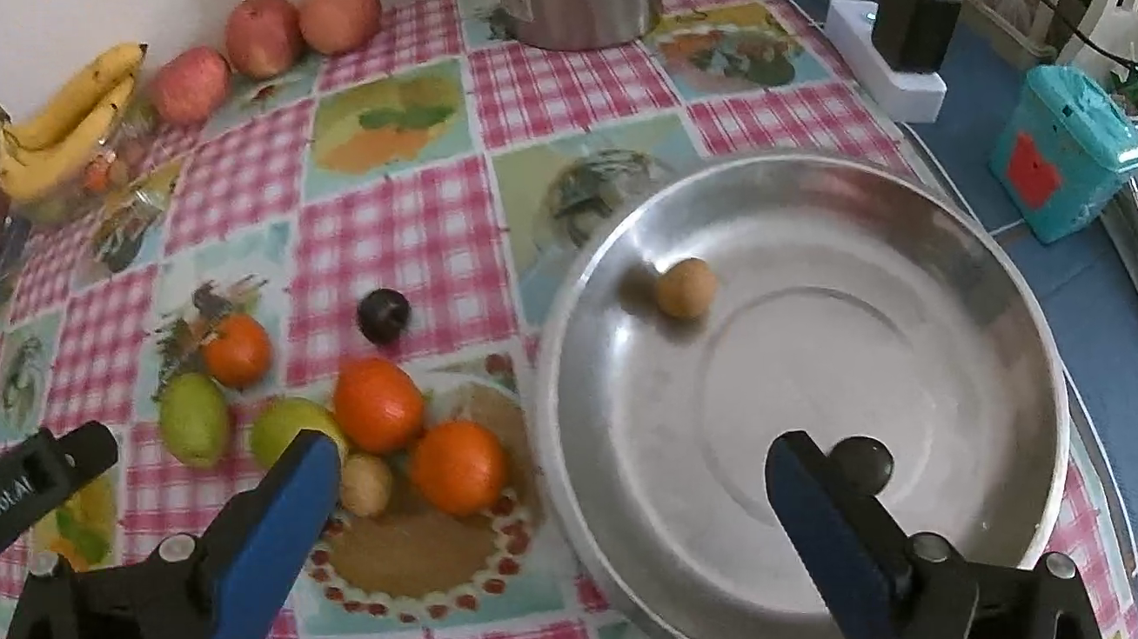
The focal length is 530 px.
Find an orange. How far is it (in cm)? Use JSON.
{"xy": [457, 468], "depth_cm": 18.3}
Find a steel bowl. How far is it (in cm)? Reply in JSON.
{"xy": [863, 310], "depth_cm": 22.2}
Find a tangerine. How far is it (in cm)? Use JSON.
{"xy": [235, 354], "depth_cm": 22.8}
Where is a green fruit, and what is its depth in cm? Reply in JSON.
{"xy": [196, 424], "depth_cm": 20.4}
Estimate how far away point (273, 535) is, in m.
0.076
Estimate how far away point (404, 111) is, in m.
0.342
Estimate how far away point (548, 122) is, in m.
0.316
